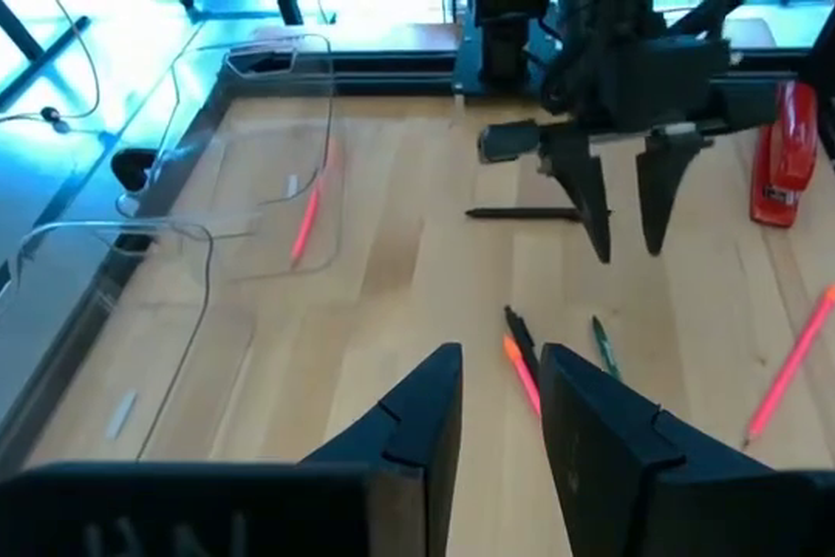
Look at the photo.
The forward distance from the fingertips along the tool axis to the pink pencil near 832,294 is 30.5 cm.
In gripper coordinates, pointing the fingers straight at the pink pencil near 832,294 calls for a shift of 31.4 cm right and 10.0 cm down.
